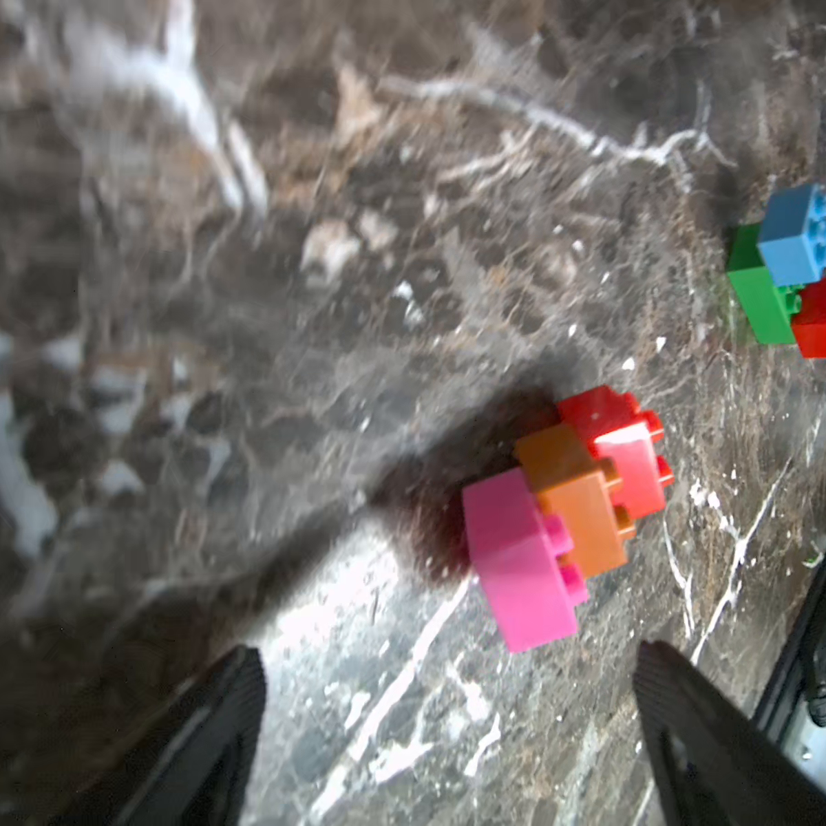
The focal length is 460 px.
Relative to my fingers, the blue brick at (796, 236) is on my right.
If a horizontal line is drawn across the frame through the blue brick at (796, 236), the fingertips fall below it.
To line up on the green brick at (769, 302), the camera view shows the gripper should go up.
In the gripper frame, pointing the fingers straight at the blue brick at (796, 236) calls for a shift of 17 cm right and 5 cm up.
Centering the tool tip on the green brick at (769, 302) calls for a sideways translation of 18 cm right.
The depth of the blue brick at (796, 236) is 22 cm.
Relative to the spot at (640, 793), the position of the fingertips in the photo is higher.
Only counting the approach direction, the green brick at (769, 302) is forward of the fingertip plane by 19 cm.
